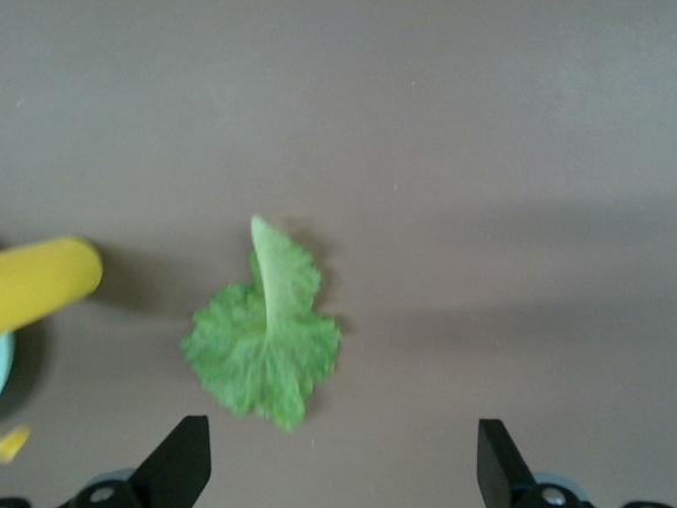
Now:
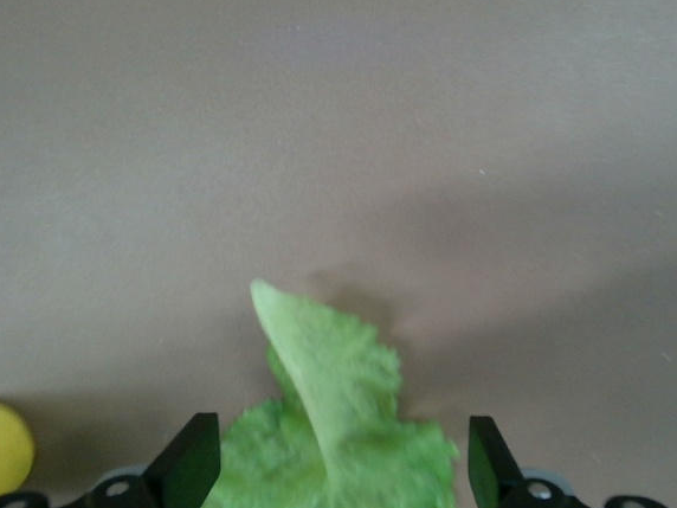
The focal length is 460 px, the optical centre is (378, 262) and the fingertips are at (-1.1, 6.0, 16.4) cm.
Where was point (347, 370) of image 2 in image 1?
[290, 275]
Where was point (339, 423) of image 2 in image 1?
[279, 302]
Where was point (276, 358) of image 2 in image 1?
[255, 258]
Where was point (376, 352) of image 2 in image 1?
[309, 270]
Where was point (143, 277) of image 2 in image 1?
[189, 193]
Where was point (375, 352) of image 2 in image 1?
[309, 270]
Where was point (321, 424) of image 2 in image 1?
[270, 300]
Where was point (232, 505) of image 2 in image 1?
[210, 333]
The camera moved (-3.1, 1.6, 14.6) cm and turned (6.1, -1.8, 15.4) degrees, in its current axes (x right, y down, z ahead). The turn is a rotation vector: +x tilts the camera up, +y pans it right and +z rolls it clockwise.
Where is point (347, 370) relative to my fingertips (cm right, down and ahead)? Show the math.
In image 1: (290, 275)
Lens distortion: small
With the camera's turn undone = (290, 275) rotated by (-6.1, 1.8, -15.4) degrees = (317, 345)
Shift in x = 317 - 347 = -30 px
Pixels from centre = 317 - 378 = -61 px
Depth = (focal length * move right - pixels from centre * move ahead) / shift = (460 * (-3.1) - (-61) * 14.6) / (-30) = (-1426 - (-890.6)) / (-30) = -535.4 / (-30) = 17.8 cm
Right of the camera = (x - centre x) * depth / focal length = (347 - 378) * 17.8 / 460 = -1.2 cm
Down from the camera = (y - centre y) * depth / focal length = (370 - 262) * 17.8 / 460 = 4.2 cm
Offset = (right, down, depth) - fingertips = (-1.2, 4.2, 17.8) - (-1.1, 6.0, 16.4) = (-0.1, -1.8, 1.4) cm
Between the fingers? no
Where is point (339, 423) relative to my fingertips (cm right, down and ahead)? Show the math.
In image 1: (279, 302)
Lens distortion: small
With the camera's turn undone = (279, 302) rotated by (-6.1, 1.8, -15.4) degrees = (313, 374)
Shift in y = 374 - 423 = -49 px
Pixels from centre = 374 - 262 = 112 px
Depth = (focal length * move down - pixels from centre * move ahead) / shift = (460 * 1.6 - 112 * 14.6) / (-49) = (736 - 1635.2) / (-49) = -899.2 / (-49) = 18.4 cm
Right of the camera = (x - centre x) * depth / focal length = (339 - 378) * 18.4 / 460 = -1.6 cm
Down from the camera = (y - centre y) * depth / focal length = (423 - 262) * 18.4 / 460 = 6.4 cm
Offset = (right, down, depth) - fingertips = (-1.6, 6.4, 18.4) - (-1.1, 6.0, 16.4) = (-0.5, 0.4, 2.0) cm
Between the fingers? no
